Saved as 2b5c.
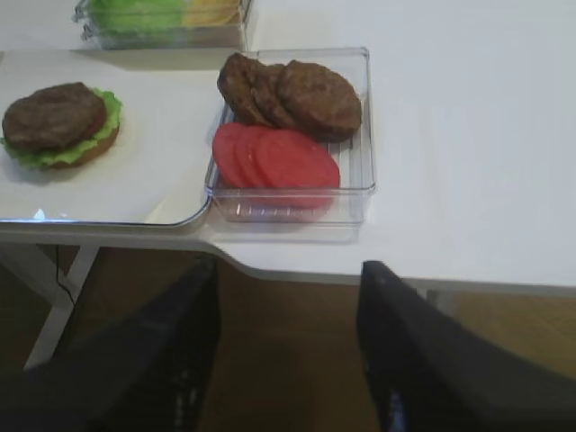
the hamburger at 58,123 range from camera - 409 millimeters
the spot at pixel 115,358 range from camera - 69 millimeters
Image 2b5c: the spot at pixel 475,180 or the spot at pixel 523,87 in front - The spot at pixel 475,180
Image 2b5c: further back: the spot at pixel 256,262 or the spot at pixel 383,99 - The spot at pixel 383,99
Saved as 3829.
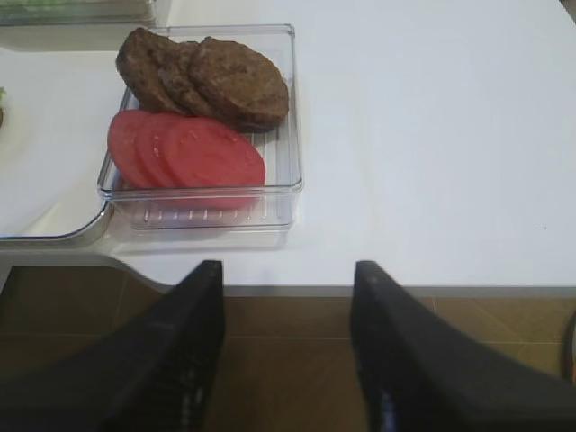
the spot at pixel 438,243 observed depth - 318 millimeters
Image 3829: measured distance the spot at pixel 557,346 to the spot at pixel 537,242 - 1008 millimeters
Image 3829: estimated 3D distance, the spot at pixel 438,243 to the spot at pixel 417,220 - 24 millimeters
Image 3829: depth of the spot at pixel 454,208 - 337 millimeters
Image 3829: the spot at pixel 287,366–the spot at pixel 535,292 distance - 895 millimeters
